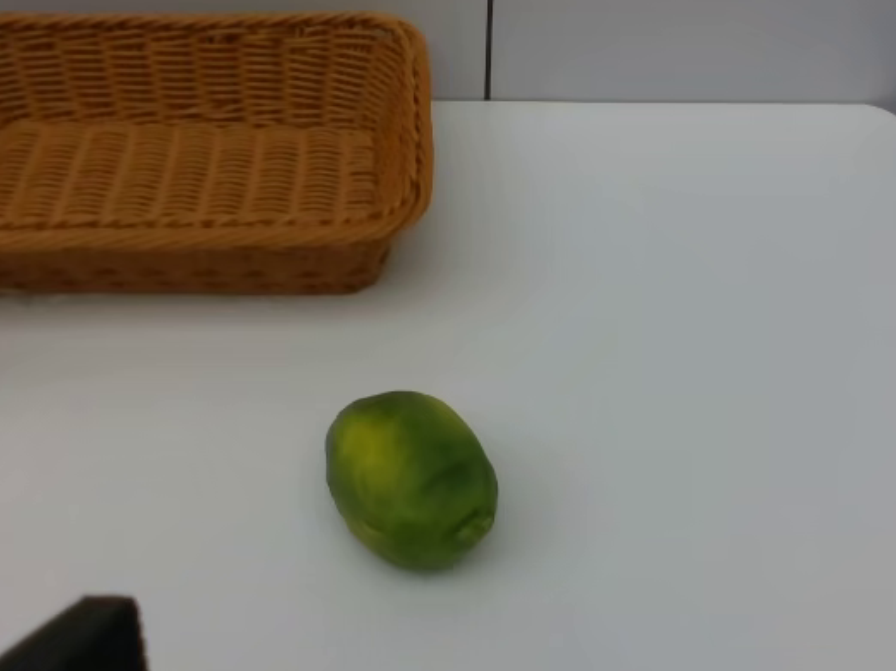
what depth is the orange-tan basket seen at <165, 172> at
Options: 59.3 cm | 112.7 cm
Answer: 59.3 cm
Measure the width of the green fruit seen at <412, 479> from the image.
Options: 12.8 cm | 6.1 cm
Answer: 6.1 cm
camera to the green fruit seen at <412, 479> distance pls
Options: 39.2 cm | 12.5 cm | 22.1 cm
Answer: 39.2 cm
